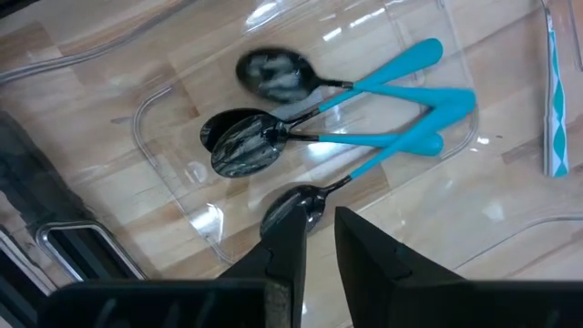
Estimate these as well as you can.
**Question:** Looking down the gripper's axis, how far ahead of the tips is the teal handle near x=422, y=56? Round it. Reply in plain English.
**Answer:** 12 cm forward.

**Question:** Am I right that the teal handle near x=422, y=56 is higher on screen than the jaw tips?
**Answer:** Yes.

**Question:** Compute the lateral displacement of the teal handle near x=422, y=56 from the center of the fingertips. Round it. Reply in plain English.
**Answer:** From here, 8 cm to the right.

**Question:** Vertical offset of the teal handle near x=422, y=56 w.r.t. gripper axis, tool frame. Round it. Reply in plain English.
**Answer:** Estimate: 6 cm up.

